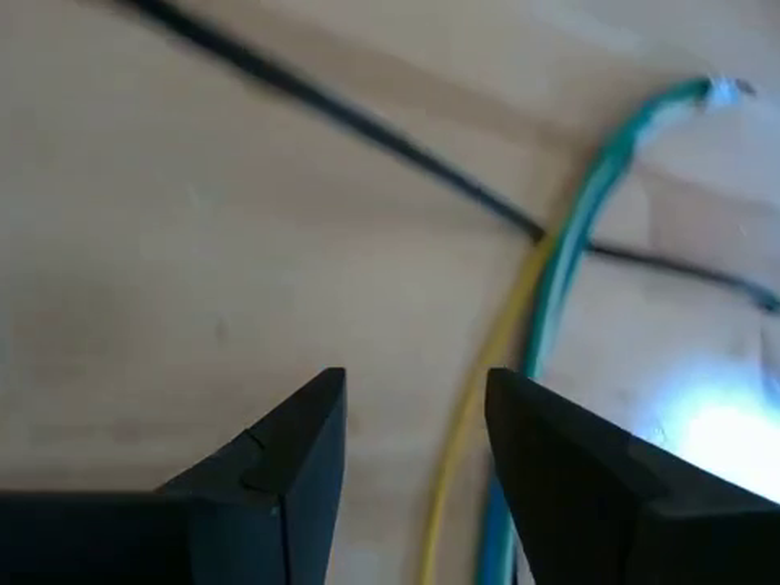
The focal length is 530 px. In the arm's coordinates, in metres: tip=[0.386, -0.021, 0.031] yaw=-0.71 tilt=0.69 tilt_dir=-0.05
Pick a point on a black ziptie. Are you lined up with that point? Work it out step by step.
Black ziptie: pixel (369, 130)
Where the gripper would land if lowered vertically: (333, 378)
Offset right in the picture ≈ 0.010 m
Offset up in the picture ≈ 0.065 m
Picture right, in the arm's axes = (cos(yaw), sin(yaw)) = (cos(-0.71), sin(-0.71)) = (0.758, -0.652)
Picture up, in the arm's axes = (-sin(yaw), cos(yaw)) = (0.652, 0.758)
Move = offset right · picture right + offset up · picture up = 0.010 · (0.758, -0.652) + 0.065 · (0.652, 0.758) = (0.050, 0.043) m
New position = tip + move = (0.386, -0.021) + (0.050, 0.043) = (0.436, 0.022) m
Length of the move = √(0.050² + 0.043²) = 0.066 m
Lined up (within 0.02 m)? 0.066 ≥ 0.02, so no
